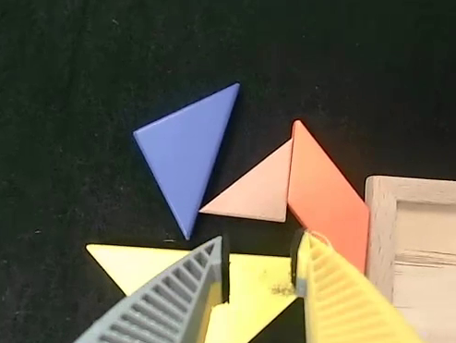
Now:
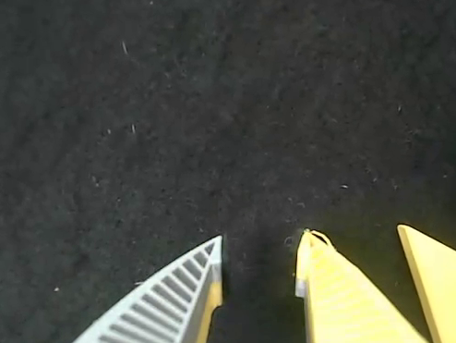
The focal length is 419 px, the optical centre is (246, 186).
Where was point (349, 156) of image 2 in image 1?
[30, 205]
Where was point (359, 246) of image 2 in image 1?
[66, 273]
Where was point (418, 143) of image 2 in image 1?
[84, 172]
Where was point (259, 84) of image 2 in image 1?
out of view
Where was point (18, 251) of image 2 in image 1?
out of view
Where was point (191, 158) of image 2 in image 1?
out of view
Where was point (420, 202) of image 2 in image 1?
[103, 217]
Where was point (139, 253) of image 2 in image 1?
out of view
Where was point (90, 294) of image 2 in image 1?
out of view
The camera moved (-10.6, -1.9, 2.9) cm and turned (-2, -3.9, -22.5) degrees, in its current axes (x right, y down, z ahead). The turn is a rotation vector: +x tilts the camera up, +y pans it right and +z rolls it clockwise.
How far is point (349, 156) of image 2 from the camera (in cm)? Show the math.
Same point in image 1: (30, 205)
Lens distortion: small
Corrected for the turn = (30, 205) rotated by (2, 3.9, 22.5) degrees = (75, 114)
Disparity in x = 75 - 349 = -274 px
Pixels from centre = 75 - 246 = -171 px
Depth = (focal length × move right - pixels from centre × move ahead) / disparity = (419 × (-10.6) - (-171) × 2.9) / (-274) = (-4441.4 - (-495.9)) / (-274) = -3945.5 / (-274) = 14.4 cm
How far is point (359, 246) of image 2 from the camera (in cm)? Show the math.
Same point in image 1: (66, 273)
Lens distortion: small
Corrected for the turn = (66, 273) rotated by (2, 3.9, 22.5) degrees = (83, 189)
Disparity in x = 83 - 359 = -276 px
Pixels from centre = 83 - 246 = -163 px
Depth = (focal length × move right - pixels from centre × move ahead) / disparity = (419 × (-10.6) - (-163) × 2.9) / (-276) = (-4441.4 - (-472.7)) / (-276) = -3968.7 / (-276) = 14.4 cm
